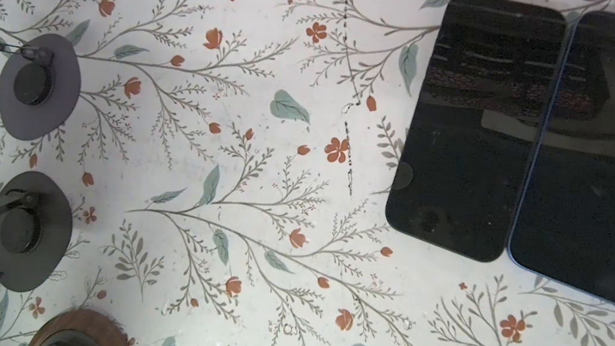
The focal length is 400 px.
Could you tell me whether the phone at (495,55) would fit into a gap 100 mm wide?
Yes.
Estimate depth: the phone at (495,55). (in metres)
0.245
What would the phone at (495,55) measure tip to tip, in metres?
0.148
